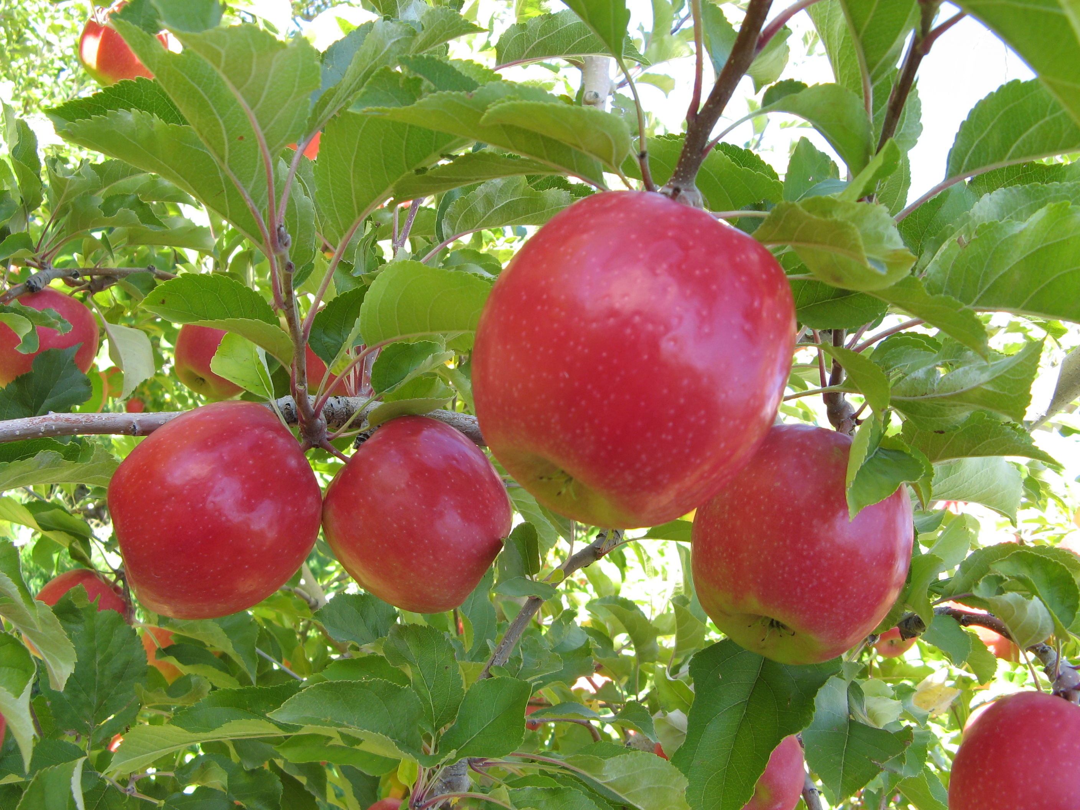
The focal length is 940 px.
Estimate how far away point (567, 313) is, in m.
0.250
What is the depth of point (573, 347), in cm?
24.8
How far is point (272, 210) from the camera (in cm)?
33.1
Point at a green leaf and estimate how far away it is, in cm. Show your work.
Pixel: (495, 133)
Endpoints: (374, 109), (598, 163)
Size in pixels = √((598 - 374)² + (163 - 109)²) = 230 px
Actual size ≈ 6.5 cm
Depth = focal length · actual size / size in pixels = 940 · 6.5 / 230 = 26.6 cm
